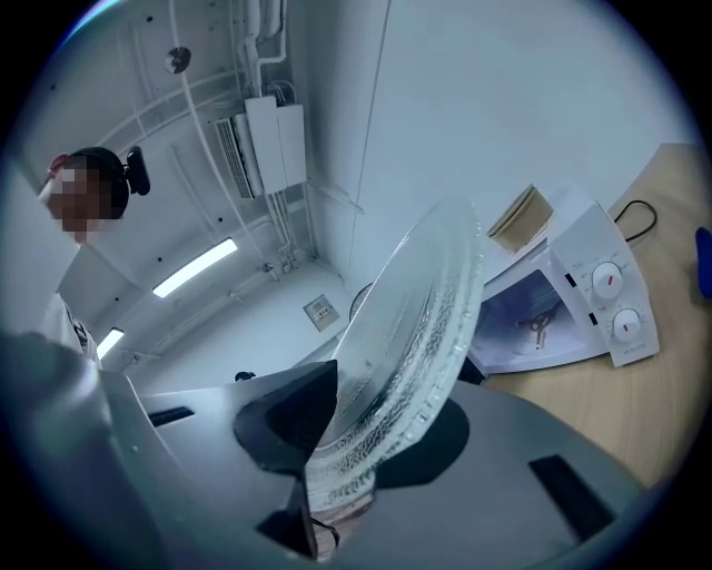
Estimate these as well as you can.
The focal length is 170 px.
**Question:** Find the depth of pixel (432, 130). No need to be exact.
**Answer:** Approximately 72 centimetres.

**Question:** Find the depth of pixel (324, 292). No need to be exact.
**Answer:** Approximately 316 centimetres.

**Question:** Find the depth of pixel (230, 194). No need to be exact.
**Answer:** Approximately 164 centimetres.

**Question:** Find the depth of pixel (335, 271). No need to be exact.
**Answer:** Approximately 327 centimetres.

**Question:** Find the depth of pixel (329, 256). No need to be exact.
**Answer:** Approximately 308 centimetres.

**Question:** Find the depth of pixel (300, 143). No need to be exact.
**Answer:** Approximately 144 centimetres.

